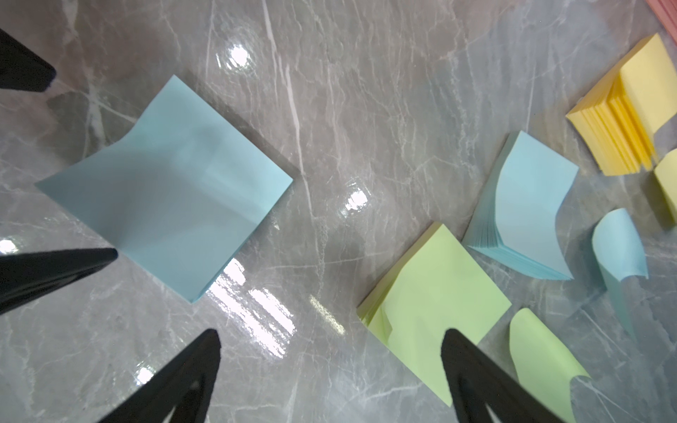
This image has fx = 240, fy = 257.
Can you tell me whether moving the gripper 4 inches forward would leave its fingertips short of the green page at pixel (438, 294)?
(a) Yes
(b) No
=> b
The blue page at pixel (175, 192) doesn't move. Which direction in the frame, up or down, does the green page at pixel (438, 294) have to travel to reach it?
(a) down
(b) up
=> b
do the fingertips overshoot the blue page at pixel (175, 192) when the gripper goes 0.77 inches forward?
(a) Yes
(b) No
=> b
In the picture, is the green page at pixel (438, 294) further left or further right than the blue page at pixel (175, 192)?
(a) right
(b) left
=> a
